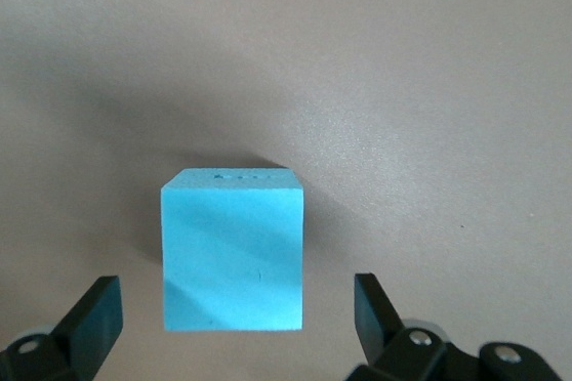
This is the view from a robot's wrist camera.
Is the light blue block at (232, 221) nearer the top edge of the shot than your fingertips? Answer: Yes.
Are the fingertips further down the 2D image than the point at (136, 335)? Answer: No.
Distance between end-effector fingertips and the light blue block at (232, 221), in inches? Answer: The fingertips are 1.0 in from the light blue block at (232, 221).
